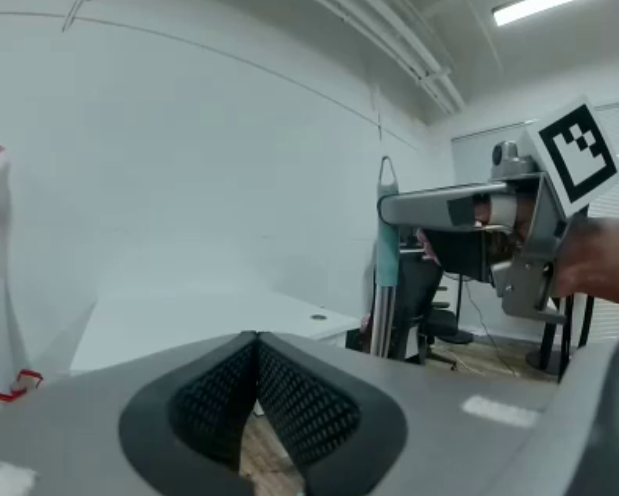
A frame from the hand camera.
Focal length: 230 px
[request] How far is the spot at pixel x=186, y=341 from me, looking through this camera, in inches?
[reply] About 21.8 inches
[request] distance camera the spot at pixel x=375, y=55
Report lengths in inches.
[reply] About 83.3 inches
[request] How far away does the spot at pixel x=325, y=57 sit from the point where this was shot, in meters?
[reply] About 1.576 meters
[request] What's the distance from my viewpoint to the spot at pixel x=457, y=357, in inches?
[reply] About 78.4 inches
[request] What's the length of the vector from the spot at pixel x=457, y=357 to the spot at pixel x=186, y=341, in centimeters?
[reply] About 231.7 centimeters
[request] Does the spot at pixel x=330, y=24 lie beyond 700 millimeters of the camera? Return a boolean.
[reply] True
